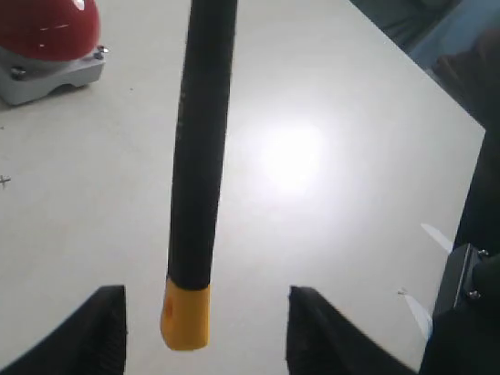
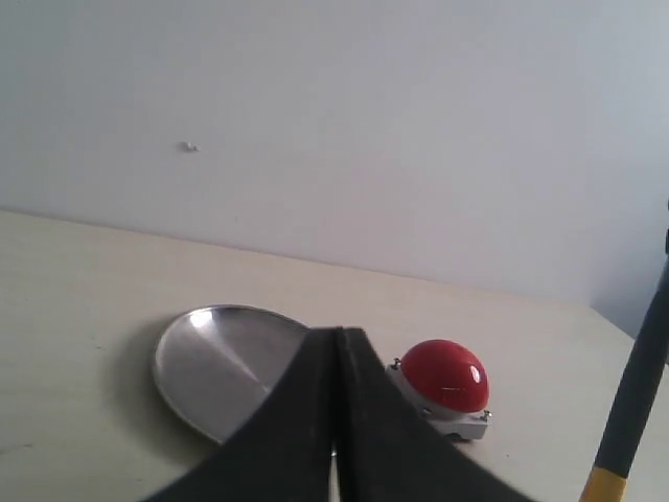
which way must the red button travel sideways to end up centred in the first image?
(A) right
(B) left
(A)
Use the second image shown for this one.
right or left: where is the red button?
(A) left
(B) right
(B)
